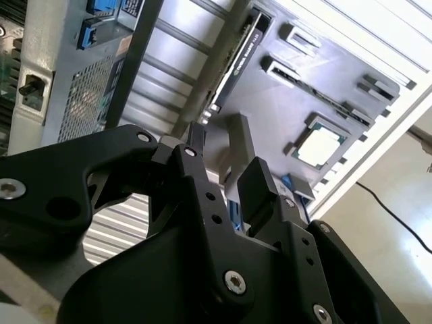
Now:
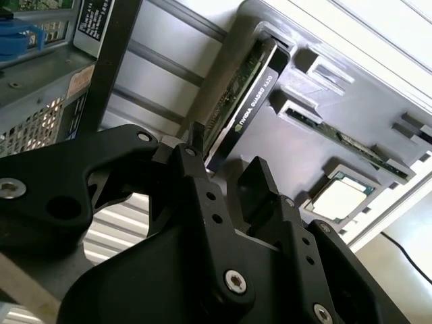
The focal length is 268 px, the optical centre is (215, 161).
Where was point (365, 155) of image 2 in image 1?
[335, 107]
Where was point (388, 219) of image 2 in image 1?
[361, 169]
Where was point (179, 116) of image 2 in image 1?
[191, 79]
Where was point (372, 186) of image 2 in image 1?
[345, 136]
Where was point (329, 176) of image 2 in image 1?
[309, 126]
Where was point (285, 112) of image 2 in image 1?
[272, 70]
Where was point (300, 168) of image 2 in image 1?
[286, 121]
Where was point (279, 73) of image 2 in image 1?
[263, 33]
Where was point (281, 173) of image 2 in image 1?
[272, 126]
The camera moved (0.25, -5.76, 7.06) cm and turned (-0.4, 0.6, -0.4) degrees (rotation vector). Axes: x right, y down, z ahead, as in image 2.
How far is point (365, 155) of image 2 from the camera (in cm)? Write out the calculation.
Same point in image 1: (335, 107)
Lens distortion: small
Corrected for the turn = (335, 107) rotated by (0.4, -0.6, 0.4) degrees = (332, 106)
Disparity in y = 106 - 155 = -49 px
Pixels from centre = 106 - 161 = -55 px
Depth = (focal length * move down - pixels from centre * move ahead) / disparity = (268 * (-5.76) - (-55) * 7.06) / (-49) = (-1543.68 - (-388.3)) / (-49) = -1155.38 / (-49) = 23.6 cm
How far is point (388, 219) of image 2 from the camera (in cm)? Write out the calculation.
Same point in image 1: (361, 169)
Lens distortion: small
Corrected for the turn = (361, 169) rotated by (0.4, -0.6, 0.4) degrees = (357, 168)
Disparity in y = 168 - 219 = -51 px
Pixels from centre = 168 - 161 = 7 px
Depth = (focal length * move down - pixels from centre * move ahead) / disparity = (268 * (-5.76) - 7 * 7.06) / (-51) = (-1543.68 - 49.42) / (-51) = -1593.1 / (-51) = 31.2 cm
